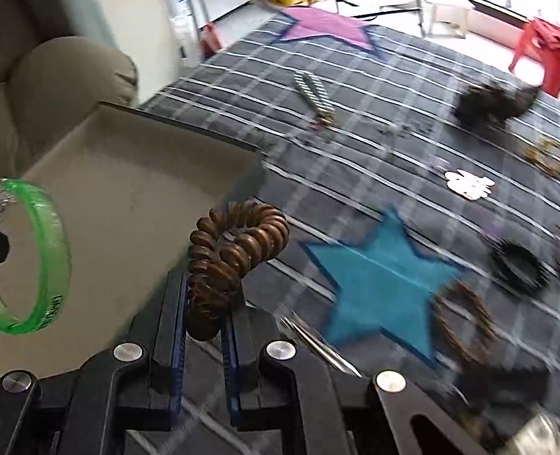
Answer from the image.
What is the distance between the camera and the point at 198,58, in m? 1.332 metres
How long would a straight line from the point at 201,412 to the tray at 116,172 be, in m? 0.234 metres
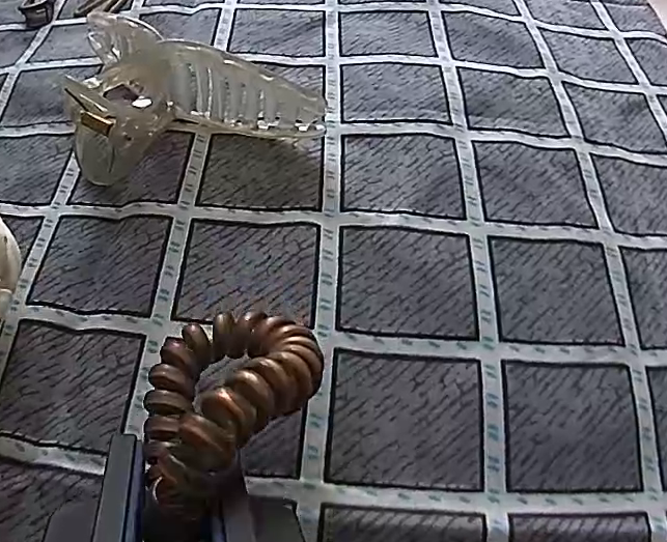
What is the distance between the camera and the point at 20,40, in m? 0.249 metres
How long would a straight line from the point at 459,24 to the point at 126,334 be, in m? 0.182 metres
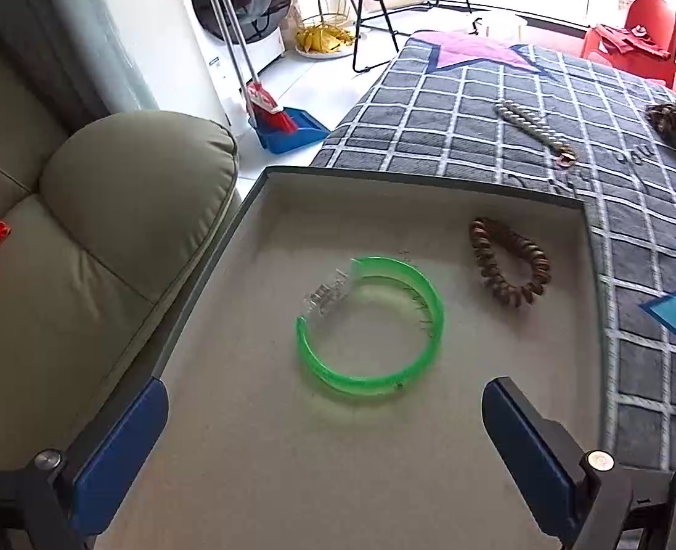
What is the distance between the camera and the point at 461,362, in m? 0.183 metres
How long would a straight line from the tray at 444,194 to the point at 214,304 be, in m? 0.149 metres
